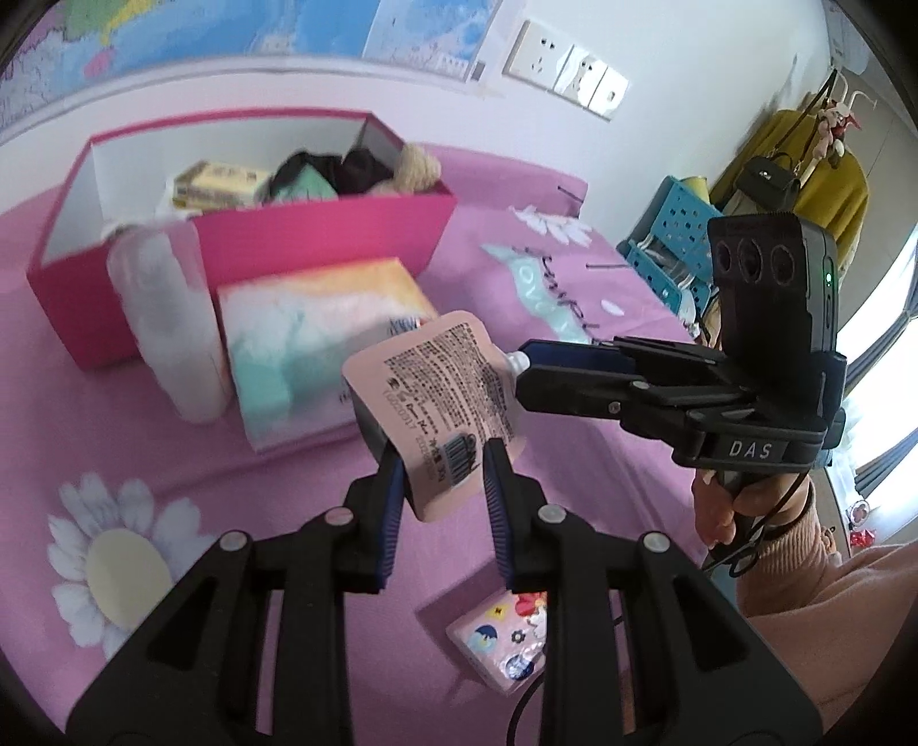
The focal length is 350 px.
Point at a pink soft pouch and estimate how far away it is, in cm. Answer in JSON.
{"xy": [431, 389], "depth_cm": 12.6}
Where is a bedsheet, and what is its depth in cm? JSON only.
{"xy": [508, 257], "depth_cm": 35.8}
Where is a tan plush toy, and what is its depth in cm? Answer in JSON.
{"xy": [416, 169], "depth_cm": 21.8}
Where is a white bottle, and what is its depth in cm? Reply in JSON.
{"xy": [154, 265], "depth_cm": 9.7}
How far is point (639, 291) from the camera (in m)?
0.448
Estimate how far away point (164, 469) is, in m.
0.142
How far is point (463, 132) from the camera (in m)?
0.386
